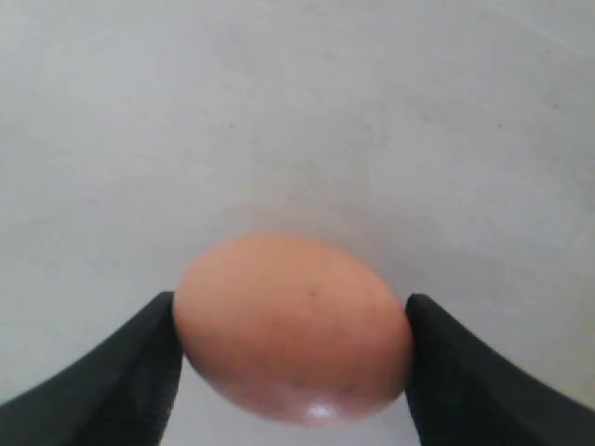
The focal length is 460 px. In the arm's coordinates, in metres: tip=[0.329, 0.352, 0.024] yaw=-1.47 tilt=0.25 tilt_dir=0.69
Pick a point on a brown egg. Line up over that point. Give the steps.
Brown egg: at (288, 324)
Spot straight below the gripper: (294, 325)
Gap right in the picture: about 0.002 m
Gap up in the picture: about 0.012 m
Picture right, in the arm's axes = (cos(yaw), sin(yaw)) = (cos(-1.47), sin(-1.47)) = (0.101, -0.995)
Picture up, in the arm's axes = (-sin(yaw), cos(yaw)) = (0.995, 0.101)
Move = gap right * picture right + gap up * picture up = 0.002 * (0.101, -0.995) + 0.012 * (0.995, 0.101) = (0.012, -0.001) m
Goal = tip + move = (0.329, 0.352) + (0.012, -0.001) = (0.341, 0.351) m
Length of the move = sqrt(0.012^2 + (-0.001)^2) = 0.012 m
Lined up already (within 0.02 m)? 0.012 < 0.02, so yes
